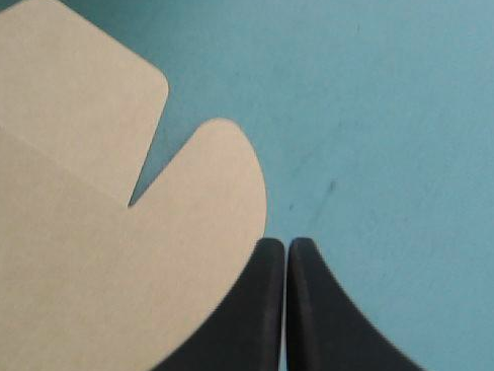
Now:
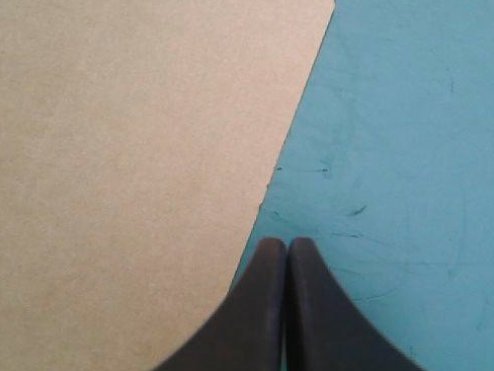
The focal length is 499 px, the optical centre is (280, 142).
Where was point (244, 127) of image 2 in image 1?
hidden
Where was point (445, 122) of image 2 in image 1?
out of view
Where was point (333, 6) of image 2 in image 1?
hidden
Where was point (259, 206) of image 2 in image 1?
out of view
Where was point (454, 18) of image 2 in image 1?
hidden
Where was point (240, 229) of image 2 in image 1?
out of view
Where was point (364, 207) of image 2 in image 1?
out of view
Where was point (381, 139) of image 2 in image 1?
out of view
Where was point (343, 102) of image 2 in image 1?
hidden
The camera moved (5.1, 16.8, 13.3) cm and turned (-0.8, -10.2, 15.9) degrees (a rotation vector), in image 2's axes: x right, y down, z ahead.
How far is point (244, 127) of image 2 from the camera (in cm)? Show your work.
Same point in image 1: hidden, so can't triangulate
Depth: about 22.4 cm
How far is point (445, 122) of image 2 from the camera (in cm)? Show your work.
Same point in image 1: out of view, so can't triangulate
Depth: about 22.6 cm
